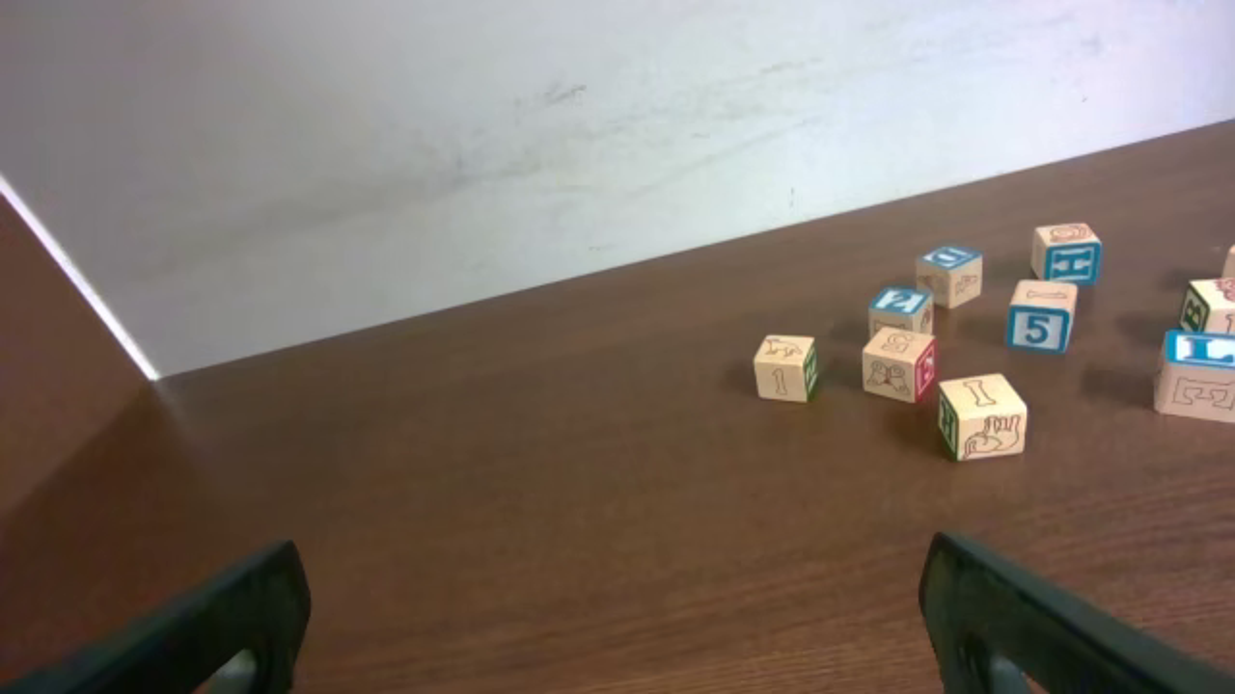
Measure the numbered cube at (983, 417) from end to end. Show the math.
Real span: about 4.1 cm
Edge pixels: (978, 375), (988, 456)
Apparent span = sqrt((988 - 978)^2 + (456 - 375)^2) = 82 px
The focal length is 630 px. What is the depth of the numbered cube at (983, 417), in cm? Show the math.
Distance = focal length * real span / apparent span = 630 * 4.1 / 82 = 31.5 cm
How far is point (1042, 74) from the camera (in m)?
0.55
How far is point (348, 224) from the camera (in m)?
0.60
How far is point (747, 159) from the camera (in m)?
0.58
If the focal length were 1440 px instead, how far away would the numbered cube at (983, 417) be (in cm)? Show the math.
Distance = focal length * real span / apparent span = 1440 * 4.1 / 82 = 72.0 cm
